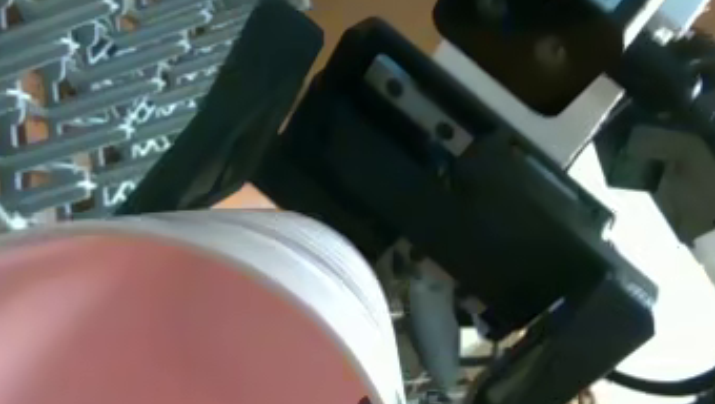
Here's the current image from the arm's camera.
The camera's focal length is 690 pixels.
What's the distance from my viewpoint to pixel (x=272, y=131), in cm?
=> Maybe 18.9 cm.
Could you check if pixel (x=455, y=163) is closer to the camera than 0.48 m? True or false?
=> true
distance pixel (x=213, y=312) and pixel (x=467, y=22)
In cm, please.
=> ~10.2 cm
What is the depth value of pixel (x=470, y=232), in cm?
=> Its depth is about 20.0 cm.
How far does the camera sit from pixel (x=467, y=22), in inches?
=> Close to 7.2 in.
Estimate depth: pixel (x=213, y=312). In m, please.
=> Looks like 0.135 m.
